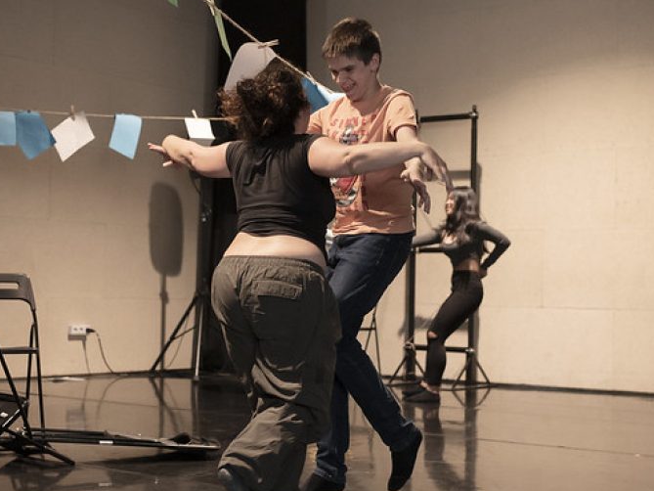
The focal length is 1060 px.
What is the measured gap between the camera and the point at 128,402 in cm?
575

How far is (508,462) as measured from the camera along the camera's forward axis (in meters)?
3.94

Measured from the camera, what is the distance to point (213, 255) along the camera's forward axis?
824 centimetres

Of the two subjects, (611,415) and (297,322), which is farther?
(611,415)

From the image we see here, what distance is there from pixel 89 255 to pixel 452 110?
2900 millimetres

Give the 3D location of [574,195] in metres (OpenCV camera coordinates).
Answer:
(1.73, -0.35, 7.44)

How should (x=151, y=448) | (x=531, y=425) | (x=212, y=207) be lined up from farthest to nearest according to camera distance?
(x=212, y=207) → (x=531, y=425) → (x=151, y=448)

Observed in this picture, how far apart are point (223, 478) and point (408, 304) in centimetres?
548

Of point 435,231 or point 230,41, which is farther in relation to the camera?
point 230,41

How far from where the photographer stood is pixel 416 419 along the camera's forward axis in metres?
5.29

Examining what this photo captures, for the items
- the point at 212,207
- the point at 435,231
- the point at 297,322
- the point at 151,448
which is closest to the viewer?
the point at 297,322

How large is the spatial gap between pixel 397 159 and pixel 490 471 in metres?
1.54

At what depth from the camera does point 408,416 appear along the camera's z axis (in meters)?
5.37

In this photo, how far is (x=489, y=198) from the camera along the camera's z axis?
7827 mm

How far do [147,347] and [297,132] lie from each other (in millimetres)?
5441

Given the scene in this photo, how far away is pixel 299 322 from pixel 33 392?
12.8 feet

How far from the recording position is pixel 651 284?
7107 mm

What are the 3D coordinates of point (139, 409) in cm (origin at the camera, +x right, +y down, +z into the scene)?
(-97, 85, 543)

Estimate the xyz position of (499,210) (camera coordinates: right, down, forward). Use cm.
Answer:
(126, -25, 778)

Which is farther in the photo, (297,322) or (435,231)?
(435,231)

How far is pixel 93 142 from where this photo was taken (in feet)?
24.9

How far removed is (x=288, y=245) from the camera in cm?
272

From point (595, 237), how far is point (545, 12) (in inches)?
65.8
